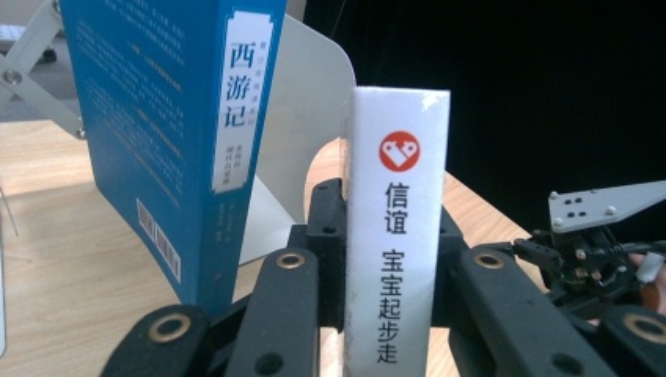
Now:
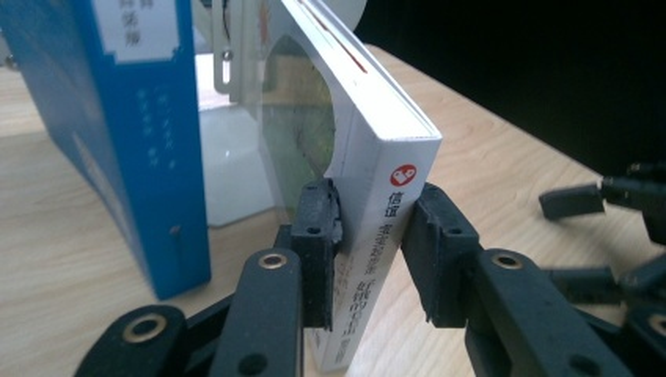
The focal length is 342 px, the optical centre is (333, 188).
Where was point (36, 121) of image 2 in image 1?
[85, 173]
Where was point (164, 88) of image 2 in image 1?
[234, 201]
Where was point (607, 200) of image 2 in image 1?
[517, 255]
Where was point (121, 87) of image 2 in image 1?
[213, 203]
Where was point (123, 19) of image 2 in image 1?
[223, 173]
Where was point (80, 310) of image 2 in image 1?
hidden
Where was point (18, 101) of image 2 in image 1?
[67, 153]
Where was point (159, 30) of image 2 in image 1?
[239, 175]
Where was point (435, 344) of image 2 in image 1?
hidden
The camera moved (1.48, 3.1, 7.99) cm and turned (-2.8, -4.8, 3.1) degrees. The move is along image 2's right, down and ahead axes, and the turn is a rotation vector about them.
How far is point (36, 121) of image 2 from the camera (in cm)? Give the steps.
Same point in image 1: (85, 173)
Lens distortion: small
With the camera's turn undone = (85, 173) rotated by (2.8, 4.8, -3.1) degrees = (125, 169)
Shift in x = 125 - 36 = 89 px
Pixels from centre = 125 - 333 = -208 px
Depth = (focal length × move right - pixels from centre × move ahead) / shift = (342 × 1.48 - (-208) × 7.99) / 89 = (506.16 - (-1661.92)) / 89 = 2168.08 / 89 = 24.4 cm
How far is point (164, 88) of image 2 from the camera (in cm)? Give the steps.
Same point in image 1: (234, 201)
Lens distortion: small
With the camera's turn undone = (234, 201) rotated by (2.8, 4.8, -3.1) degrees = (265, 189)
Shift in x = 265 - 164 = 101 px
Pixels from centre = 265 - 333 = -68 px
Depth = (focal length × move right - pixels from centre × move ahead) / shift = (342 × 1.48 - (-68) × 7.99) / 101 = (506.16 - (-543.32)) / 101 = 1049.48 / 101 = 10.4 cm
